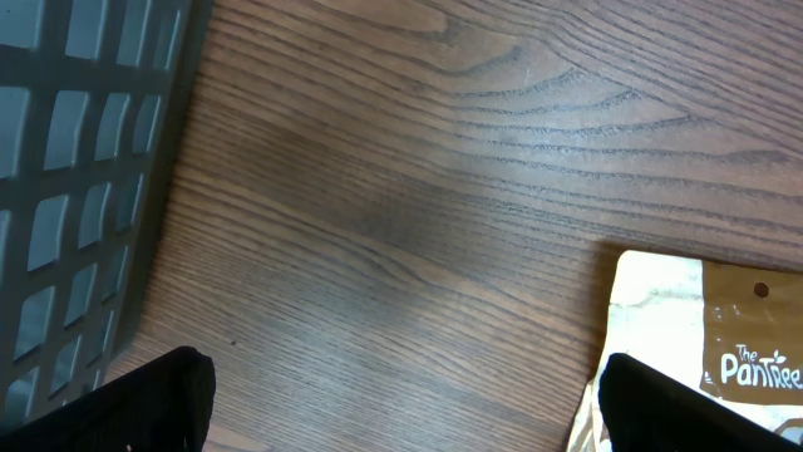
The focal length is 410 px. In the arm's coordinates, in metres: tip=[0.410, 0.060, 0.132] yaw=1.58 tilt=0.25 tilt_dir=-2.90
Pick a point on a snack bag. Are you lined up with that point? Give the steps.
Snack bag: at (707, 315)
Where the gripper would land: (416, 235)
Gap right in the picture ≈ 0.143 m
Gap up in the picture ≈ -0.030 m
Picture right, in the arm's axes = (cos(yaw), sin(yaw)) = (cos(1.58), sin(1.58)) = (-0.009, 1.000)
Picture up, in the arm's axes = (-sin(yaw), cos(yaw)) = (-1.000, -0.009)
Move = gap right * picture right + gap up * picture up = 0.143 * (-0.009, 1.000) + (-0.030) * (-1.000, -0.009) = (0.029, 0.143) m
Goal = tip + move = (0.410, 0.060) + (0.029, 0.143) = (0.439, 0.203) m
Distance to move = sqrt(0.029^2 + 0.143^2) = 0.146 m
Lined up (within 0.02 m)? 0.146 >= 0.02, so no
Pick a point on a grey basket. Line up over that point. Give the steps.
Grey basket: at (98, 55)
Where the gripper would land: (416, 235)
Gap right in the picture ≈ -0.101 m
Gap up in the picture ≈ 0.079 m
Picture right, in the arm's axes = (cos(yaw), sin(yaw)) = (cos(1.58), sin(1.58)) = (-0.009, 1.000)
Picture up, in the arm's axes = (-sin(yaw), cos(yaw)) = (-1.000, -0.009)
Move = gap right * picture right + gap up * picture up = -0.101 * (-0.009, 1.000) + 0.079 * (-1.000, -0.009) = (-0.078, -0.102) m
Goal = tip + move = (0.410, 0.060) + (-0.078, -0.102) = (0.332, -0.042) m
Distance to move = sqrt((-0.078)^2 + (-0.102)^2) = 0.128 m
Lined up before the move (within 0.02 m)? 0.128 >= 0.02, so no
